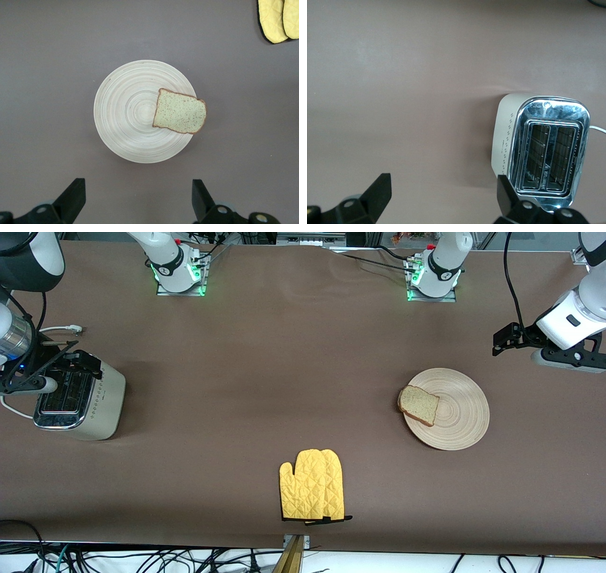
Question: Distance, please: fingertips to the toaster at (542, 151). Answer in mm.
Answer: about 274 millimeters

